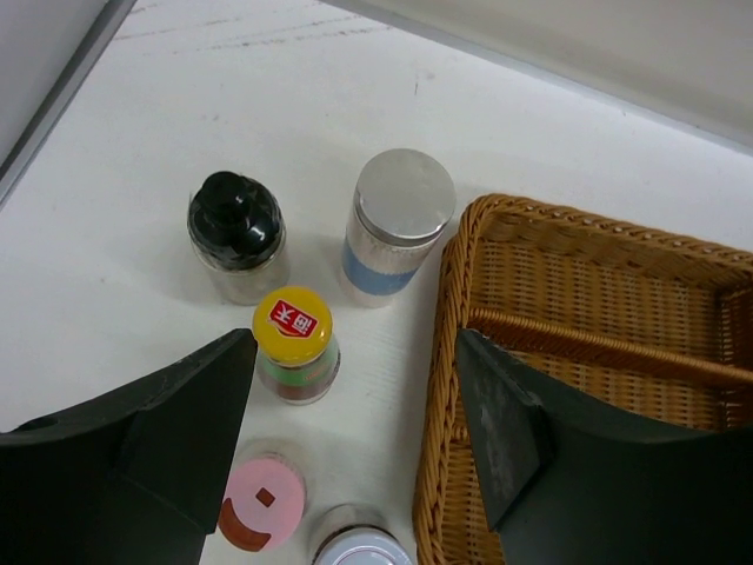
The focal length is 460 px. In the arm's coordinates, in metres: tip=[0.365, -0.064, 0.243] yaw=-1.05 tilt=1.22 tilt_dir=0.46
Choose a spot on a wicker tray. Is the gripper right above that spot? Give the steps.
Wicker tray: pixel (566, 308)
Where the gripper would land: (319, 398)
Offset right in the image: about 0.218 m
Offset up in the image: about 0.083 m
Image right, in the arm's axes = (cos(yaw), sin(yaw)) = (cos(-1.05), sin(-1.05)) = (0.498, -0.867)
Image up, in the arm's axes = (-sin(yaw), cos(yaw)) = (0.867, 0.498)
Move = offset right * image right + offset up * image up = 0.218 * (0.498, -0.867) + 0.083 * (0.867, 0.498) = (0.181, -0.148) m
Goal = tip + move = (0.365, -0.064) + (0.181, -0.148) = (0.546, -0.212) m
Distance to move = sqrt(0.181^2 + (-0.148)^2) = 0.234 m
Lined up (within 0.02 m)? 0.234 >= 0.02, so no
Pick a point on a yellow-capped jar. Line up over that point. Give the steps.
Yellow-capped jar: pixel (293, 341)
Where the gripper would land: (319, 398)
Offset right in the image: about -0.019 m
Offset up in the image: about 0.015 m
Image right, in the arm's axes = (cos(yaw), sin(yaw)) = (cos(-1.05), sin(-1.05)) = (0.498, -0.867)
Image up, in the arm's axes = (-sin(yaw), cos(yaw)) = (0.867, 0.498)
Move = offset right * image right + offset up * image up = -0.019 * (0.498, -0.867) + 0.015 * (0.867, 0.498) = (0.004, 0.024) m
Goal = tip + move = (0.365, -0.064) + (0.004, 0.024) = (0.369, -0.040) m
Distance to move = sqrt(0.004^2 + 0.024^2) = 0.024 m
Lined up to begin with (within 0.02 m)? 0.024 >= 0.02, so no
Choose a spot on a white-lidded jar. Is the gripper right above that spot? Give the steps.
White-lidded jar: pixel (359, 549)
Where the gripper would land: (319, 398)
Offset right in the image: about 0.021 m
Offset up in the image: about -0.087 m
Image right, in the arm's axes = (cos(yaw), sin(yaw)) = (cos(-1.05), sin(-1.05)) = (0.498, -0.867)
Image up, in the arm's axes = (-sin(yaw), cos(yaw)) = (0.867, 0.498)
Move = offset right * image right + offset up * image up = 0.021 * (0.498, -0.867) + (-0.087) * (0.867, 0.498) = (-0.065, -0.062) m
Goal = tip + move = (0.365, -0.064) + (-0.065, -0.062) = (0.300, -0.126) m
Distance to move = sqrt((-0.065)^2 + (-0.062)^2) = 0.090 m
Lined up (within 0.02 m)? 0.090 >= 0.02, so no
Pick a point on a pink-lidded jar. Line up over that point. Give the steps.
Pink-lidded jar: pixel (265, 504)
Where the gripper would land: (319, 398)
Offset right in the image: about -0.031 m
Offset up in the image: about -0.062 m
Image right, in the arm's axes = (cos(yaw), sin(yaw)) = (cos(-1.05), sin(-1.05)) = (0.498, -0.867)
Image up, in the arm's axes = (-sin(yaw), cos(yaw)) = (0.867, 0.498)
Move = offset right * image right + offset up * image up = -0.031 * (0.498, -0.867) + (-0.062) * (0.867, 0.498) = (-0.069, -0.004) m
Goal = tip + move = (0.365, -0.064) + (-0.069, -0.004) = (0.296, -0.068) m
Distance to move = sqrt((-0.069)^2 + (-0.004)^2) = 0.069 m
Lined up to begin with (within 0.02 m)? 0.069 >= 0.02, so no
